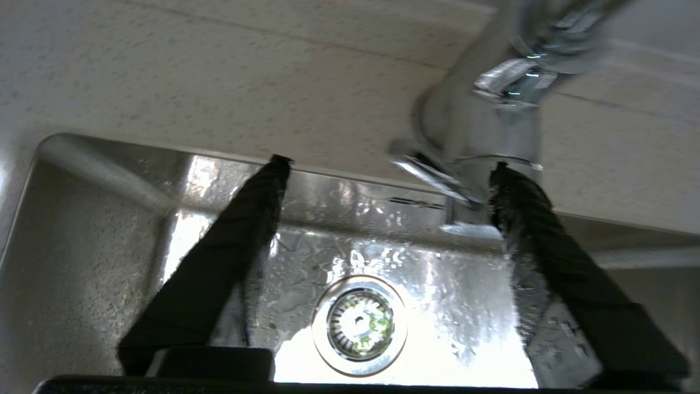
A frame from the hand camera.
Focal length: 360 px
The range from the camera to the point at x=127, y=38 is 25.3cm.
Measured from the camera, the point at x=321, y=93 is 26.6cm away.
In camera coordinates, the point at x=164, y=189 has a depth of 34.5cm.
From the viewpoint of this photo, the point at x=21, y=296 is 22.3cm away.
